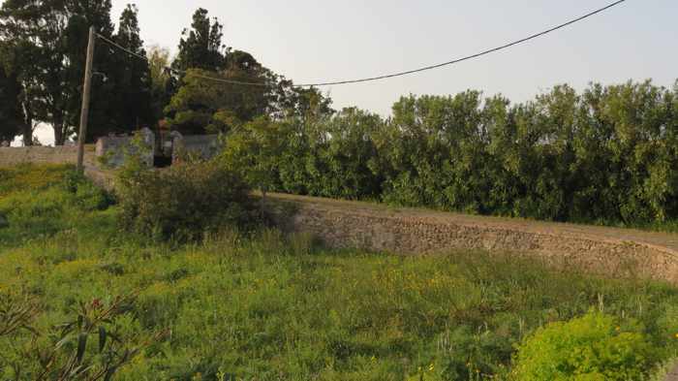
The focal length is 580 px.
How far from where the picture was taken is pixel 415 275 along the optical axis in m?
8.85

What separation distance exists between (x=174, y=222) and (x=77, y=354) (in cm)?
1172

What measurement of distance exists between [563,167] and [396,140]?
4246 millimetres

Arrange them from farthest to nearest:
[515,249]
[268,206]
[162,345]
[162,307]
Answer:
[268,206]
[515,249]
[162,307]
[162,345]

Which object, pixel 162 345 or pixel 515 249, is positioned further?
pixel 515 249

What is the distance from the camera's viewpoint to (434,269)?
9.41 meters

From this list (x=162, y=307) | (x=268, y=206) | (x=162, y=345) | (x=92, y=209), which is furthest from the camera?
(x=92, y=209)

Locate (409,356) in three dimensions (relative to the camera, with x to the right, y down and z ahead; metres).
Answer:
(0.74, 1.75, 6.14)

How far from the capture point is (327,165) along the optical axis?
16.8 m

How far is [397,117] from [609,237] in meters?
6.67

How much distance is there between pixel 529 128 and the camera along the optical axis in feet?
40.8

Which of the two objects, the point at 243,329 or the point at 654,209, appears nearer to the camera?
the point at 243,329

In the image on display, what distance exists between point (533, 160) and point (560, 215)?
129cm

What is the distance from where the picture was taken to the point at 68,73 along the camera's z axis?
3219 cm

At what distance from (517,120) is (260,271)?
655cm

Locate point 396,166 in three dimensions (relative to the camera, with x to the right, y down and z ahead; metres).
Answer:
(1.46, -0.61, 14.75)

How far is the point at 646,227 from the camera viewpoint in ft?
36.1

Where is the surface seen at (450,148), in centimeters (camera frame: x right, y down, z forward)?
(261, -97, 1359)

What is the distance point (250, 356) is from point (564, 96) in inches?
359

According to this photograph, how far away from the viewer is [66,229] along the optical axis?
48.0 ft

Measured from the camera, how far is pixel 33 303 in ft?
10.1

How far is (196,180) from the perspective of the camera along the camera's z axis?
46.4 feet

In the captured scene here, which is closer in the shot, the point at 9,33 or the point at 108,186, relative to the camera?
the point at 108,186
